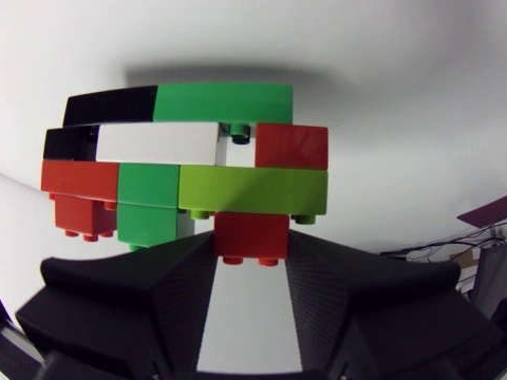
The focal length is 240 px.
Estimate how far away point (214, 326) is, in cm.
55.7
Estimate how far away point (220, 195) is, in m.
0.099
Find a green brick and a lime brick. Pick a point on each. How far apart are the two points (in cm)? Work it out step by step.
Green brick: at (190, 101), depth: about 10.3 cm
Lime brick: at (258, 190), depth: about 9.9 cm
Gap in the image plane: about 5.0 cm
Depth gap = 10.3 - 9.9 = 0.4 cm
Total distance = sqrt(gap in the image plane^2 + depth gap^2) = sqrt(5.0^2 + 0.4^2) = 5.0 cm
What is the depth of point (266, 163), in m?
0.101
